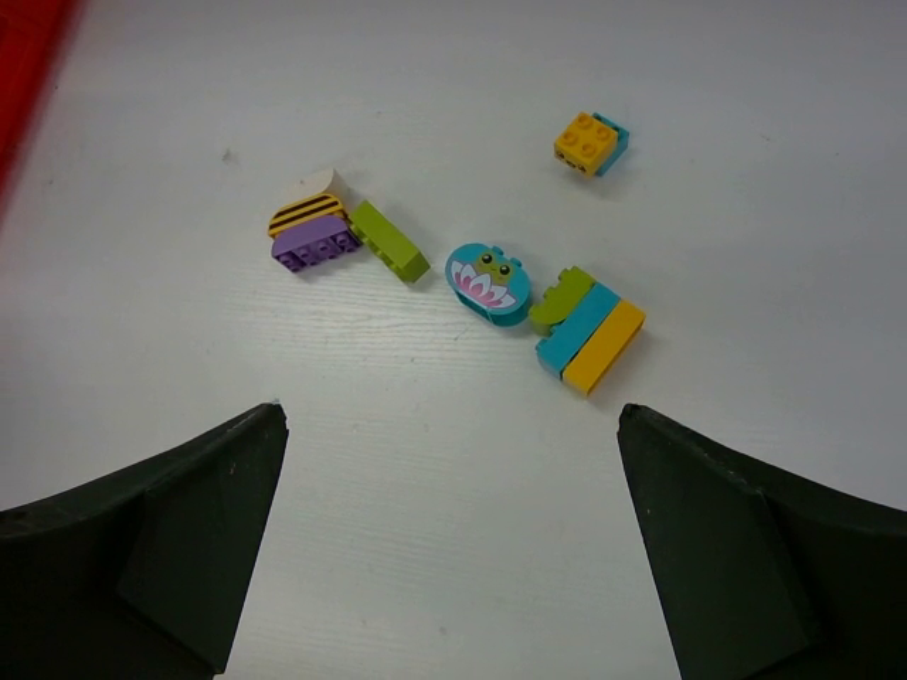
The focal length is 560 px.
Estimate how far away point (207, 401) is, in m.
0.43
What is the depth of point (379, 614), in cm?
36.8
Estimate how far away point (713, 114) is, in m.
0.41
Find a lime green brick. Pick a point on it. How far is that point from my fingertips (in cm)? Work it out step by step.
Where the fingertips would meet: pixel (448, 416), depth: about 14.9 cm
Lime green brick: pixel (373, 227), depth: about 41.0 cm
Forward = object depth - fingertip depth = 41.0 - 14.9 = 26.1 cm
Right of the fingertips: about -5.5 cm
Down from the fingertips: about -10.2 cm
Total distance = sqrt(forward^2 + right^2 + down^2) = sqrt(26.1^2 + (-5.5)^2 + (-10.2)^2) = 28.6 cm
